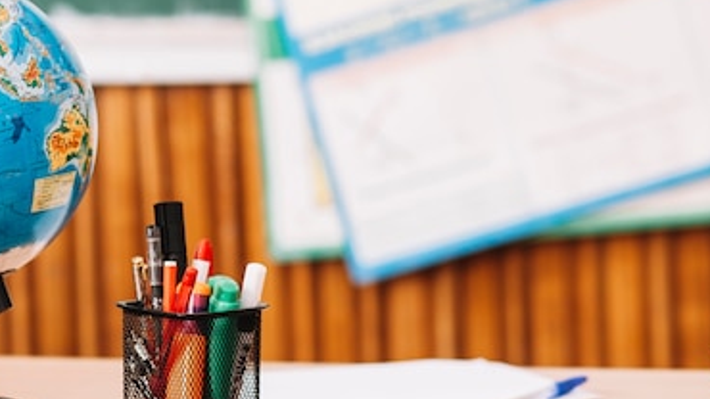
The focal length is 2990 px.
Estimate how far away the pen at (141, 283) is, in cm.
212.1
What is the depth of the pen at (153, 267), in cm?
209.9
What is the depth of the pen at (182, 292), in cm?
209.3
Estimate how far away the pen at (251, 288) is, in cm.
209.7
